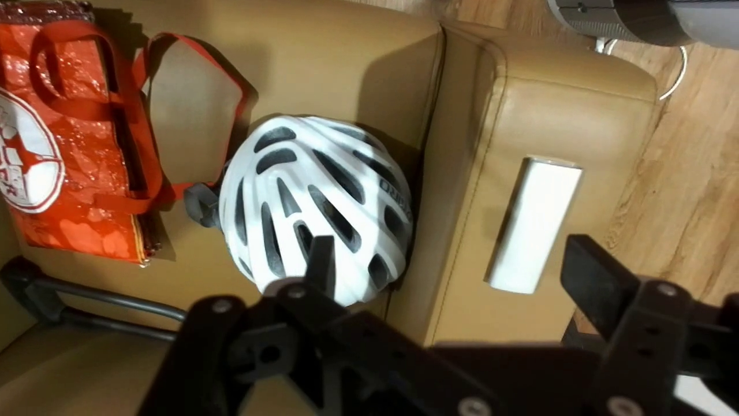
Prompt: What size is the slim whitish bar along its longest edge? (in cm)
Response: 9.5

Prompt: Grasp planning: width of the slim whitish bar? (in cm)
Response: 3.6

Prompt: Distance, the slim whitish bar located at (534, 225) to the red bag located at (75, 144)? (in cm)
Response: 49.1

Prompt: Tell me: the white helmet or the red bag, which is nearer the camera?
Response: white helmet

